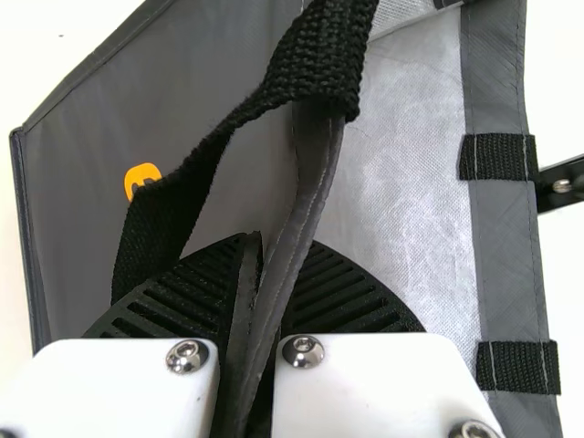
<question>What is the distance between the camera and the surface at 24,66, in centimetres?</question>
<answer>The surface at 24,66 sits about 47.1 centimetres away.</answer>
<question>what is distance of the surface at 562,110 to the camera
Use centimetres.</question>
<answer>It's roughly 32.7 centimetres from the lens.</answer>
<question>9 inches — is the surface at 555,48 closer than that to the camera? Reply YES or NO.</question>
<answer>NO.</answer>
